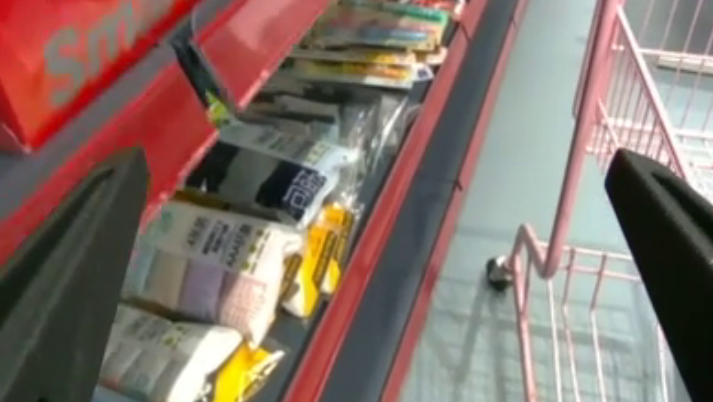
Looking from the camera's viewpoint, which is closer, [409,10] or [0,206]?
[0,206]

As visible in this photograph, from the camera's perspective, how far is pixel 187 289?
61.2cm

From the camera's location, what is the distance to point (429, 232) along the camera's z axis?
1210 millimetres

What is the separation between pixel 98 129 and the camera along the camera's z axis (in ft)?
0.715

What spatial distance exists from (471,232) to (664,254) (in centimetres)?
127.1

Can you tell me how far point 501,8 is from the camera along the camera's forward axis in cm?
181.2

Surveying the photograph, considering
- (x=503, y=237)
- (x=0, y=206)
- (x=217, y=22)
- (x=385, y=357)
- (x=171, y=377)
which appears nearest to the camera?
(x=0, y=206)

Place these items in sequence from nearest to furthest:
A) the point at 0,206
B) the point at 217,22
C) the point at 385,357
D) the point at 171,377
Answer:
the point at 0,206 → the point at 217,22 → the point at 171,377 → the point at 385,357

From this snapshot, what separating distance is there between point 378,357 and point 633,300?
598mm

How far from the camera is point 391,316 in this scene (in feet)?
3.524

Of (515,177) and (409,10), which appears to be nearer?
(409,10)

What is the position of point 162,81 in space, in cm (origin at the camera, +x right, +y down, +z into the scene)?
(-7.9, -4.8, 24.3)

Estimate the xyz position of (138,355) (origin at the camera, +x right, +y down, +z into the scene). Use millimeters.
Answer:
(-204, 145, 564)

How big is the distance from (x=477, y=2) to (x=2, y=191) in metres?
1.104

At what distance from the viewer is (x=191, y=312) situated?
23.85 inches

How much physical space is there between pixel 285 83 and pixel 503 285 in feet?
2.189

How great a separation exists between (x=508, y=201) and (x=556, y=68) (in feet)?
1.911

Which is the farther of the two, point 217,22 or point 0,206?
point 217,22

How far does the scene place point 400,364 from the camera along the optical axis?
1.028m

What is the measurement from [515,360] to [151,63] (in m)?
1.064

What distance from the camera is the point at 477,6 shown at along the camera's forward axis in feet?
3.828

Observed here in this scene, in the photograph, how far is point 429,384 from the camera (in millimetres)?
1121

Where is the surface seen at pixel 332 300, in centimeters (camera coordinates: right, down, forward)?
(-2.5, 10.7, 65.7)
